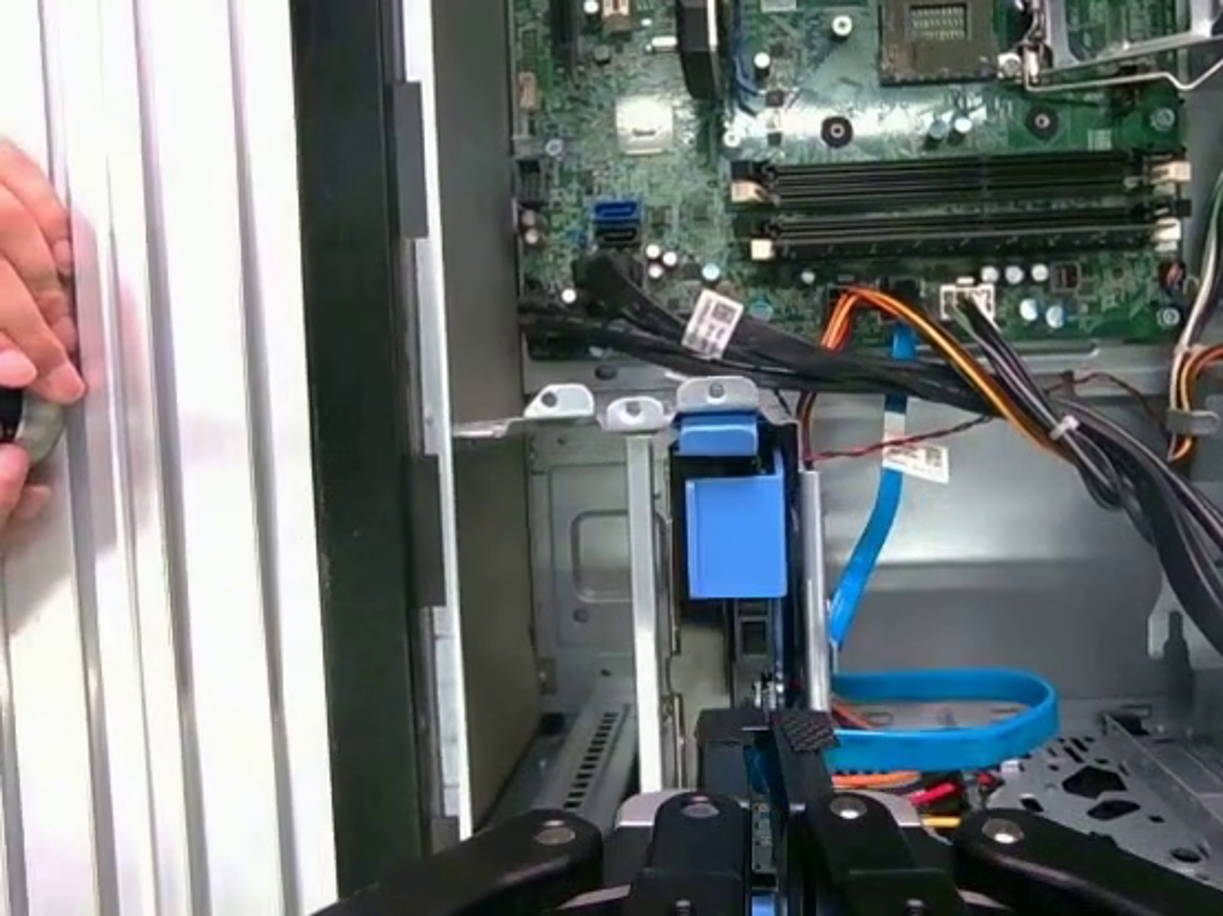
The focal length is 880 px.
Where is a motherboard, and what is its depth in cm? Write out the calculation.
Pixel: (775, 105)
Edges: (514, 108), (1182, 108)
Span in the image = 1182 − 514 = 668 px
Actual span ≈ 24.6 cm
Depth = focal length × actual span / span in the image = 880 × 24.6 / 668 = 32.4 cm
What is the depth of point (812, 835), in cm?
11.0
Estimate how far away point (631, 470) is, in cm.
19.3
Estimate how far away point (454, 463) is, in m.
0.185
